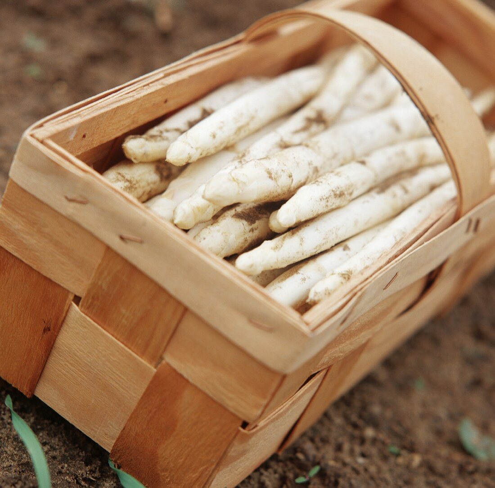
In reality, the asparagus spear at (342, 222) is 15 millimeters wide.
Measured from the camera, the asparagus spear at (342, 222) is 441 millimeters away.
